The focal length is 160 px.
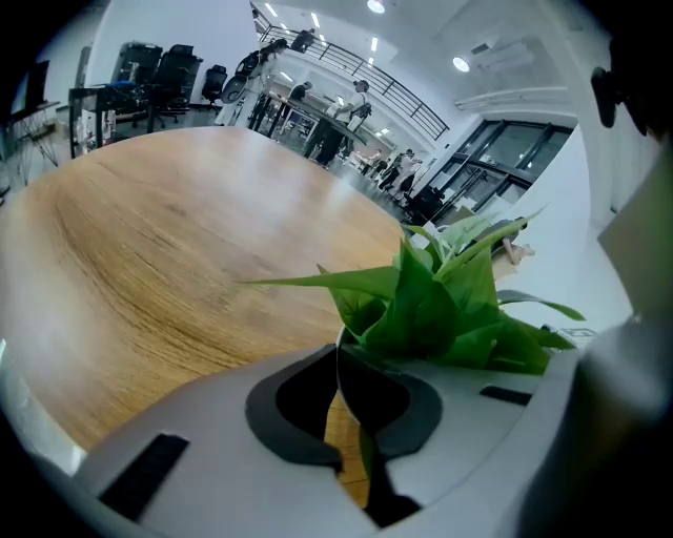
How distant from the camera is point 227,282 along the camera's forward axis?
0.532 feet

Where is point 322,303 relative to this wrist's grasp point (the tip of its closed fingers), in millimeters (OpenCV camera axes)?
(-28, -3, 111)

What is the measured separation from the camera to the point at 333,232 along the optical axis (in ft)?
1.22

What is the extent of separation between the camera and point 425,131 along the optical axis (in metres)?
4.24

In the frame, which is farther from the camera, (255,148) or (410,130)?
(410,130)

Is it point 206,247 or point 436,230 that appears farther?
point 436,230

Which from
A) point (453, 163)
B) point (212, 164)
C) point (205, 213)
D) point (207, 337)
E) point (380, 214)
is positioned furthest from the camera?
point (453, 163)

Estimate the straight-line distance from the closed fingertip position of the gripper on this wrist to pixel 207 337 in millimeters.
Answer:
128

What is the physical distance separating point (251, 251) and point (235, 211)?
0.10 meters

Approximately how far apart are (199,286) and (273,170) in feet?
1.42

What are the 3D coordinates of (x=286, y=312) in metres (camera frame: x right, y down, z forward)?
(-0.060, 0.054, 0.182)

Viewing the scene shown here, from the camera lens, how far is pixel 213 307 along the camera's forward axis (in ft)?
0.45

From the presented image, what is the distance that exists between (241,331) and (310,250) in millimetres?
180

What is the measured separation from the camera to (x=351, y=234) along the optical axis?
0.42 meters

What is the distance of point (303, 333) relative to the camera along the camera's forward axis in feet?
0.58

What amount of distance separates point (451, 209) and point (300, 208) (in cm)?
444.7

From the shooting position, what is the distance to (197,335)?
11.1 centimetres

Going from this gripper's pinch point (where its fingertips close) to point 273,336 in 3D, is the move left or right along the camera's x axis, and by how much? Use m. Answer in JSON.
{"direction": "left", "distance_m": 0.074}

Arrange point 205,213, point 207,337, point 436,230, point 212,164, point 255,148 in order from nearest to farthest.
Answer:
point 207,337, point 205,213, point 212,164, point 255,148, point 436,230

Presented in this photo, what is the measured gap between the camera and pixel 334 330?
0.663 ft

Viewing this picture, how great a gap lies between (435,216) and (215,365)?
4.58 meters

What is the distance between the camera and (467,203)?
2.99m

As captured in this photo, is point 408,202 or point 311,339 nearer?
point 311,339

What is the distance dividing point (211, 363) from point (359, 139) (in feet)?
5.54

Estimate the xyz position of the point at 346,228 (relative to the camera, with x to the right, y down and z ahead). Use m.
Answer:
(0.028, -0.109, 0.431)

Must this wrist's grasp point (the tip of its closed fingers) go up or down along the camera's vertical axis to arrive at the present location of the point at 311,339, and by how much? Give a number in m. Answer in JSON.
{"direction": "down", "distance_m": 0.032}

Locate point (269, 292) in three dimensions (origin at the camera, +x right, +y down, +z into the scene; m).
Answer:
(-0.082, 0.031, 0.185)
